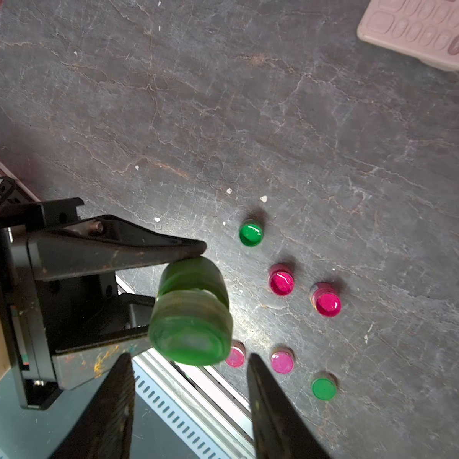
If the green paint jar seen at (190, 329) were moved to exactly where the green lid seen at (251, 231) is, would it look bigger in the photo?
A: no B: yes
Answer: A
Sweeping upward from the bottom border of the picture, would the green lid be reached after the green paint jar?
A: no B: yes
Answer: B
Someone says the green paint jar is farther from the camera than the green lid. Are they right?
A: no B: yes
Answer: A
